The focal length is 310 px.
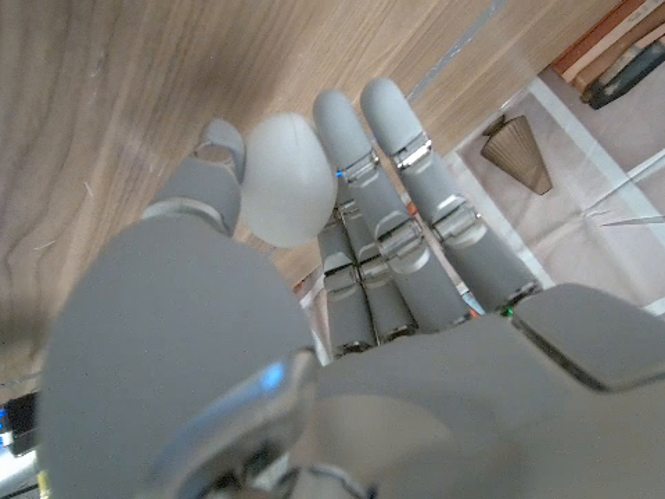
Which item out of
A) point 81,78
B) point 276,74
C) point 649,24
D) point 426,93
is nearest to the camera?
point 81,78

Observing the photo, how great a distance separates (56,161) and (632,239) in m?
0.632

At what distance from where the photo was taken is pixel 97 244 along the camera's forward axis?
0.256m

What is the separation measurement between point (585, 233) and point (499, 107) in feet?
0.734

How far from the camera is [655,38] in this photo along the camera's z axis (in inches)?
15.42

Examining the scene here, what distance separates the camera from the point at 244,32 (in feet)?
0.573

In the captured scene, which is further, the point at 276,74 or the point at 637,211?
the point at 637,211

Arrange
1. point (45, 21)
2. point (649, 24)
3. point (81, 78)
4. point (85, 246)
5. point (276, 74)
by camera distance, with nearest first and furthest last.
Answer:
point (45, 21) → point (81, 78) → point (276, 74) → point (85, 246) → point (649, 24)

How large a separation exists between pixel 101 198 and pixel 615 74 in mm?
608

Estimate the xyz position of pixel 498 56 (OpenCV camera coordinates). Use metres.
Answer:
(0.193, -0.206, 0.362)

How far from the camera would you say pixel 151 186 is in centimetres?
23.5

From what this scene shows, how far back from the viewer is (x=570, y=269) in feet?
1.570

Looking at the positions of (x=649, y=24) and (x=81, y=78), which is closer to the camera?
(x=81, y=78)

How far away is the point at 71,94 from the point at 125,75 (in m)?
0.026

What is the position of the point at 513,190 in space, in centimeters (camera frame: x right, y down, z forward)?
(30.0, -8.9, 50.9)

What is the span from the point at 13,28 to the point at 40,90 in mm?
27

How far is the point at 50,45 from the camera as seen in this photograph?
5.28 inches

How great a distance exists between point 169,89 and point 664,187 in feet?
1.889

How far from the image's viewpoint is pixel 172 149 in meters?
0.216

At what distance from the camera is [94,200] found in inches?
8.54

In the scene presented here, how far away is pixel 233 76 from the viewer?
0.194 m

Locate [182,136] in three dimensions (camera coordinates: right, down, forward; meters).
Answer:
(-0.101, -0.070, 0.211)

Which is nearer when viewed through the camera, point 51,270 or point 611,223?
point 51,270
